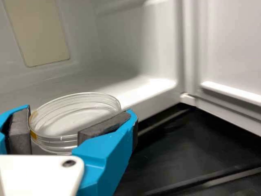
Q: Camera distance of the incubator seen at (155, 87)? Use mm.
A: roughly 298 mm
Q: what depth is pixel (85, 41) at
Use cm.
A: roughly 47.3 cm
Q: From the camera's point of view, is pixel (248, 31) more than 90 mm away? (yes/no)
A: yes
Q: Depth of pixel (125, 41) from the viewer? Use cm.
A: roughly 38.5 cm
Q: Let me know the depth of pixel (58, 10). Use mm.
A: roughly 430 mm
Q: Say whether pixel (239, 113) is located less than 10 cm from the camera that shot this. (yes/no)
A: no
